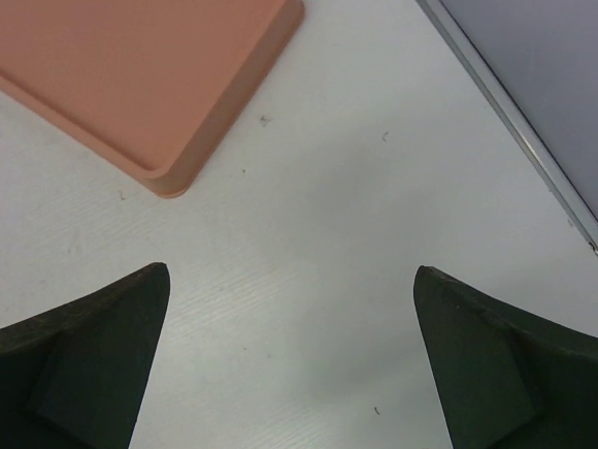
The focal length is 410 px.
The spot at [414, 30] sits 14.6 inches from the camera.
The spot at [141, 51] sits 14.6 inches from the camera.
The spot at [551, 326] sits 3.5 inches from the camera.
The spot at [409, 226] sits 13.1 inches from the camera.
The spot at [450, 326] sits 4.5 inches from the camera.
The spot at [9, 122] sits 14.9 inches from the camera.
